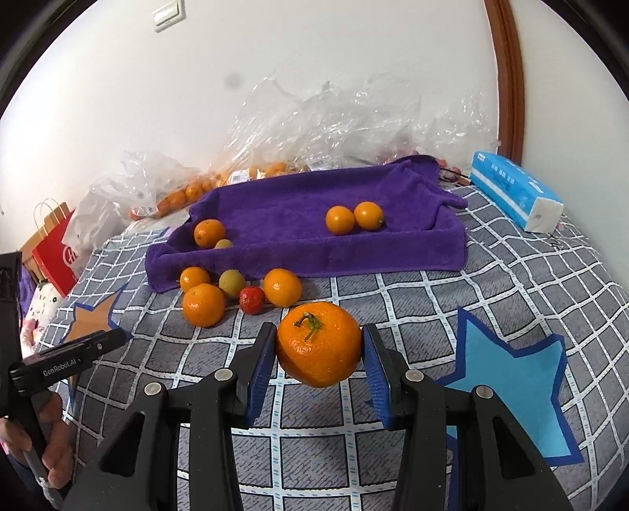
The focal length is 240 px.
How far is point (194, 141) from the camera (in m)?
0.47
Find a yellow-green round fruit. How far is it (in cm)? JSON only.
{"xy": [232, 282], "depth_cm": 20.9}
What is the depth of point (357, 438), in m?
0.11
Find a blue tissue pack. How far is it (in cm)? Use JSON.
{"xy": [516, 194], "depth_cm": 23.2}
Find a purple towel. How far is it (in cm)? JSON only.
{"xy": [274, 220], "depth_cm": 32.2}
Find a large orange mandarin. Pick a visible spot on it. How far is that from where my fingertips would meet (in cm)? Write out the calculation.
Where the fingertips would meet: pixel (320, 334), depth ≈ 12.9 cm
Large orange mandarin: pixel (317, 348), depth ≈ 9.7 cm
Forward = object depth - fingertip depth = 9.7 - 12.9 = -3.2 cm
Right of the fingertips ≈ -0.1 cm
Down from the fingertips ≈ -0.3 cm
Total distance = √(forward² + right² + down²) = √((-3.2)² + (-0.1)² + (-0.3)²) = 3.2 cm
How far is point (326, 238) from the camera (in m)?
0.21
